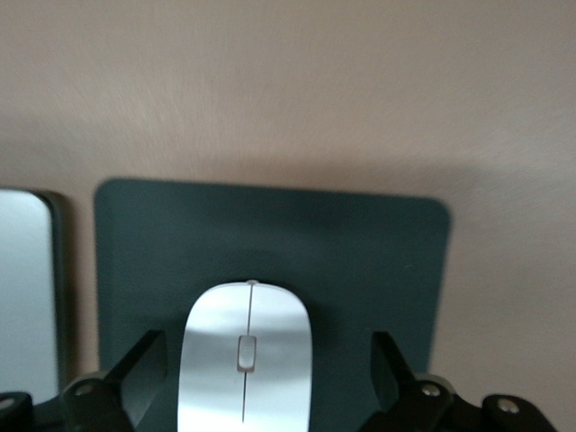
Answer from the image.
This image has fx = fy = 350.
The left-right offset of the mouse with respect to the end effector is 1 cm left.
